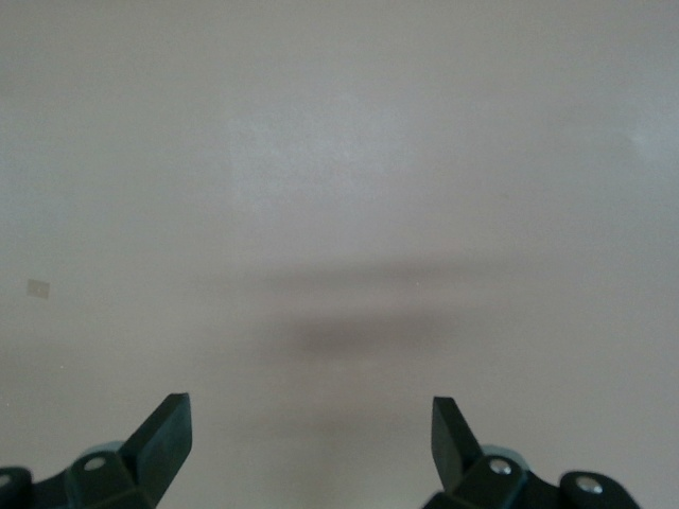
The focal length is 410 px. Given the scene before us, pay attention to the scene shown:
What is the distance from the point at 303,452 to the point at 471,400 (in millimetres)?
255

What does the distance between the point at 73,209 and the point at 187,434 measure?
52.8 cm

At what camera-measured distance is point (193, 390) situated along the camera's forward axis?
58.5cm

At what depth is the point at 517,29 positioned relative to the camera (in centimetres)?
53.4

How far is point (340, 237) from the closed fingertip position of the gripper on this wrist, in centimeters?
40.8

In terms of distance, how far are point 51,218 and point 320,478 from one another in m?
0.530

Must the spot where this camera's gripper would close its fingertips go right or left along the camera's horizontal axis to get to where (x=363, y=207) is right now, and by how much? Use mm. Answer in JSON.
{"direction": "right", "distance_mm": 40}

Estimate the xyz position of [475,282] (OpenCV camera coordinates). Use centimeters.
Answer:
(18.6, 3.7, 57.2)

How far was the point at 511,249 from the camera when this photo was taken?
0.567 meters

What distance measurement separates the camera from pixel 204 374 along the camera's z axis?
0.583 meters

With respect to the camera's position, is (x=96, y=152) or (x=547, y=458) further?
(x=547, y=458)

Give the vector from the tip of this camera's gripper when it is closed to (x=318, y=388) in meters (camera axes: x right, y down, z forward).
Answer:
(-0.023, 0.130, 0.422)

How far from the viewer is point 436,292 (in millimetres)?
572

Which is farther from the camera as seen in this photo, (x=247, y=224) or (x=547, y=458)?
(x=547, y=458)

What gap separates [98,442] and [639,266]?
815mm

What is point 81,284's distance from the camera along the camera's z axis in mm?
567

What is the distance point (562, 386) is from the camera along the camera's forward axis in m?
0.588

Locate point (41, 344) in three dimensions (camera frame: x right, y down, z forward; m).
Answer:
(-0.426, 0.125, 0.576)

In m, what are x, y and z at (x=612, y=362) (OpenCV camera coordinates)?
(0.389, 0.153, 0.585)

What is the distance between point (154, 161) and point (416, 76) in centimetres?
36.8

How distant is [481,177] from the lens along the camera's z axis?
556mm

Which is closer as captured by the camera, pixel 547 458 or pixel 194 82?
pixel 194 82

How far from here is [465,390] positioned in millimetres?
588

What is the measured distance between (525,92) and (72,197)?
628mm

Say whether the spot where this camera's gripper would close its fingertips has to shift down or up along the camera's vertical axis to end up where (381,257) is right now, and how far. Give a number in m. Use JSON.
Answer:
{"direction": "up", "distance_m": 0.058}
